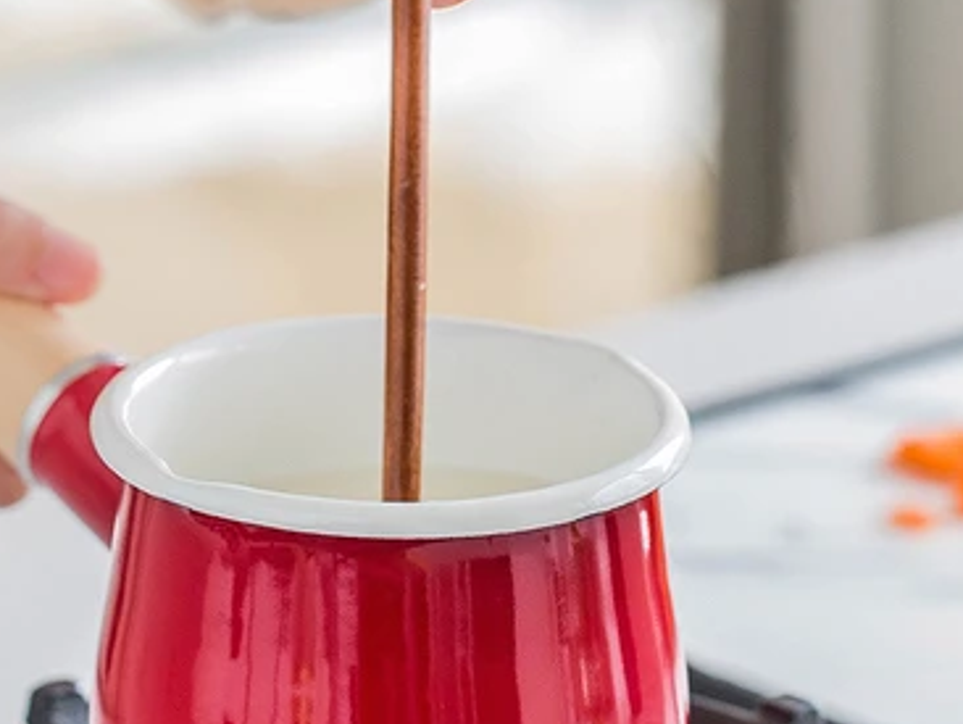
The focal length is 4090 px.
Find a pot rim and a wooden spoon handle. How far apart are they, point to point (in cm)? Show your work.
Pot rim: pixel (393, 512), depth: about 79.9 cm
Wooden spoon handle: pixel (406, 101), depth: about 82.2 cm
Difference across the image: about 8.2 cm
Depth difference = 82.2 - 79.9 = 2.3 cm
Total distance = sqrt(difference across the image^2 + depth difference^2) = sqrt(8.2^2 + 2.3^2) = 8.5 cm
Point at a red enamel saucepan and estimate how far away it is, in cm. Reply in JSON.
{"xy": [353, 612], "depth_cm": 80.7}
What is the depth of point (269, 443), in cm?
89.9
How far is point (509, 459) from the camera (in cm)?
89.6
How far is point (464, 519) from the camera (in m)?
0.799
